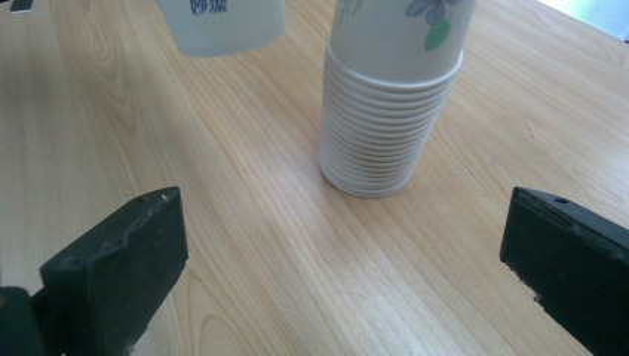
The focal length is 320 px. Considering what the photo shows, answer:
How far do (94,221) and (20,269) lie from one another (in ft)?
0.15

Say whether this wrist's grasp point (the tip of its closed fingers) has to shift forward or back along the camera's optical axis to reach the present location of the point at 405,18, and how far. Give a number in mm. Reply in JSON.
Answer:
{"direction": "forward", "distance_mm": 18}

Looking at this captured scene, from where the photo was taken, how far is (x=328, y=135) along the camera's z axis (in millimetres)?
207

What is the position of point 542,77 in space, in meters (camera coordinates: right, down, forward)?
(0.227, -0.099, 0.319)

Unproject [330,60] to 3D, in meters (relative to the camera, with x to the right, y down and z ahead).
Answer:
(0.008, -0.061, 0.168)

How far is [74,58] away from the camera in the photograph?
12.89 inches

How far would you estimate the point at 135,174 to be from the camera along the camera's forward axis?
24.2 cm

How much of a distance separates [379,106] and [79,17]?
0.40 metres

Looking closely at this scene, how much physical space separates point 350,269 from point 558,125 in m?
0.23

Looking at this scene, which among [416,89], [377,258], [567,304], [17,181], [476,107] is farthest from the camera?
[476,107]

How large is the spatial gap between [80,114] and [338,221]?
24.3cm

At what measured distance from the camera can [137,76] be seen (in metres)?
0.31

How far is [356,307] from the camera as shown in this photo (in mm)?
188

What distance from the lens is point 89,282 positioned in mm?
54

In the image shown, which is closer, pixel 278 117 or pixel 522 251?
pixel 522 251

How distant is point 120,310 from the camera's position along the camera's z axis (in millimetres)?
61

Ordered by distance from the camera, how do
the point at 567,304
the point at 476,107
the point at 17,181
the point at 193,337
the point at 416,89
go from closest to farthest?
the point at 567,304 < the point at 416,89 < the point at 193,337 < the point at 17,181 < the point at 476,107

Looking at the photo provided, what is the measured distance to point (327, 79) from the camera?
179 millimetres

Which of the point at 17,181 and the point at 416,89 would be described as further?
the point at 17,181

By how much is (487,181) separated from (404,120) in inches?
4.47

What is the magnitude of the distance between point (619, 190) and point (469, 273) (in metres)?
0.15

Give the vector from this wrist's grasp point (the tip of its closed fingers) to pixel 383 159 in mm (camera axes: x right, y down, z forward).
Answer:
(34, -18, 86)

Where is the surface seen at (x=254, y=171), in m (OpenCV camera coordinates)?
(-0.045, -0.005, 0.245)

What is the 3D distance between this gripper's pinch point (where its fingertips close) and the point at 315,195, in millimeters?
122

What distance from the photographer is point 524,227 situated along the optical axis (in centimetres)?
8.0

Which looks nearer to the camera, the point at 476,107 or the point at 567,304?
the point at 567,304

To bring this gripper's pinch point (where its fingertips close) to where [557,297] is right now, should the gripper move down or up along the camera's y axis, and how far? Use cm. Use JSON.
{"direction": "down", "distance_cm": 2.0}
